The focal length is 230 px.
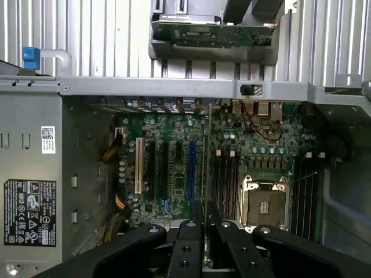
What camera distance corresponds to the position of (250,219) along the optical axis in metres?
0.36

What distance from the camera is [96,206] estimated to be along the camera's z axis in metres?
0.30

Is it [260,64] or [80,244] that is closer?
[80,244]

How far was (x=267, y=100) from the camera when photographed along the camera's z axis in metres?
0.21

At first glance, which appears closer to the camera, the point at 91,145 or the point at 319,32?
the point at 91,145

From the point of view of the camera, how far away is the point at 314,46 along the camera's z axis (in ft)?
1.20

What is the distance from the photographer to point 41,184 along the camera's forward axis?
213mm

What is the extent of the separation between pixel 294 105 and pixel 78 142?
0.30 metres

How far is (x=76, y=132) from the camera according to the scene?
239mm

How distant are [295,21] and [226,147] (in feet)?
0.77

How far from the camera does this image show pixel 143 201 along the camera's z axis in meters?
0.36

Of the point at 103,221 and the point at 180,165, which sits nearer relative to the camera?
the point at 103,221

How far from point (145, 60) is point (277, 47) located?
214mm

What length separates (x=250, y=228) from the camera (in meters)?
0.36

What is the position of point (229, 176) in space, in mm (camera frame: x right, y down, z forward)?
(69, 55, 355)

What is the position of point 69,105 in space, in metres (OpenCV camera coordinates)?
(-0.113, -0.036, 0.222)

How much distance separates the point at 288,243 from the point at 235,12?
0.33m
